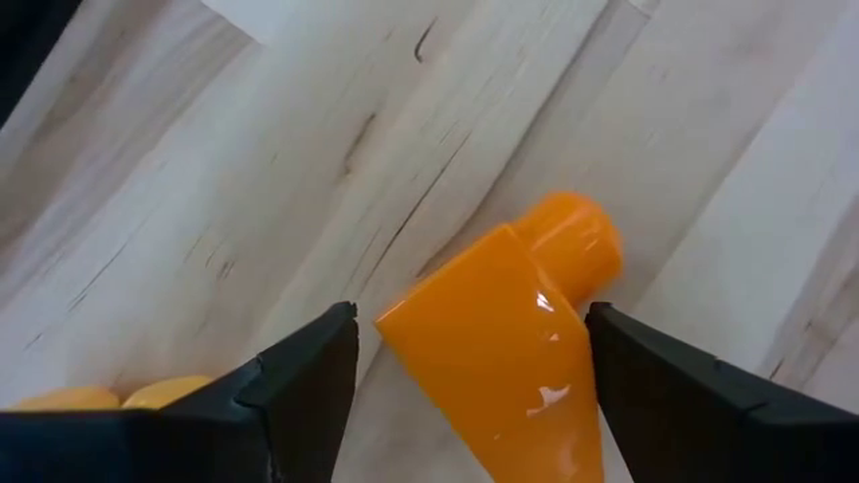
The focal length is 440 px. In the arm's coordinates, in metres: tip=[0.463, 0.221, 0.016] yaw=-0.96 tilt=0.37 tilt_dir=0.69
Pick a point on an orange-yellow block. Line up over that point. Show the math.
Orange-yellow block: pixel (517, 329)
Spot straight below the gripper: (473, 321)
Error right in the picture: about 0.009 m
Error up in the picture: about 0.000 m
Picture right, in the arm's axes = (cos(yaw), sin(yaw)) = (cos(-0.96), sin(-0.96)) = (0.574, -0.819)
Picture up, in the arm's axes = (-sin(yaw), cos(yaw)) = (0.819, 0.574)
Move = error right * picture right + error up * picture up = 0.009 * (0.574, -0.819) + 0.000 * (0.819, 0.574) = (0.005, -0.007) m
Goal = tip + move = (0.463, 0.221) + (0.005, -0.007) = (0.468, 0.214) m
Length of the move = sqrt(0.005^2 + (-0.007)^2) = 0.009 m
Already lined up (within 0.02 m)? 0.009 < 0.02, so yes
